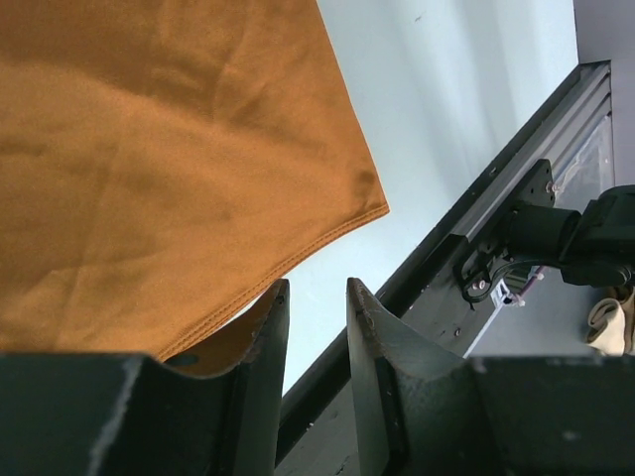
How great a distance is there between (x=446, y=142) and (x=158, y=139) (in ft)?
0.836

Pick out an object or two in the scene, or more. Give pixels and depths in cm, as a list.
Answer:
- cloth [149,149]: 19.7 cm

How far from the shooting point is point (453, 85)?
344 millimetres

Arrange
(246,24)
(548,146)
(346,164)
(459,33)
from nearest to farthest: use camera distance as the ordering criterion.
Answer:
1. (246,24)
2. (346,164)
3. (459,33)
4. (548,146)

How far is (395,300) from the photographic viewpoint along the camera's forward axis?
1.196ft

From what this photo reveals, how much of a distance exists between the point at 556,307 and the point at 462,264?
29.4 centimetres

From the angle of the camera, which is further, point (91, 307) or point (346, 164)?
point (346, 164)

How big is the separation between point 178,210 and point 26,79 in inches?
3.34

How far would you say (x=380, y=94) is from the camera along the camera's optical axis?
292 mm

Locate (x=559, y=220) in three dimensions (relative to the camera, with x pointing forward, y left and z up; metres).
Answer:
(0.382, -0.237, 0.020)

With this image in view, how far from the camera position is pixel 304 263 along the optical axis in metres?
0.277

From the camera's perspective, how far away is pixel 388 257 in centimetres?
33.1

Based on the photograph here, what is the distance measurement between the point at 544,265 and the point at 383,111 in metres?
0.239

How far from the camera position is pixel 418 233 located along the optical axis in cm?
35.1

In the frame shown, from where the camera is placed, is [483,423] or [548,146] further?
[548,146]

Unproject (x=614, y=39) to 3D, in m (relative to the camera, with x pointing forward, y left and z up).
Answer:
(0.510, -0.389, 0.268)

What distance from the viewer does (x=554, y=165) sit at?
0.484 meters

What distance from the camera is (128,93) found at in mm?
187
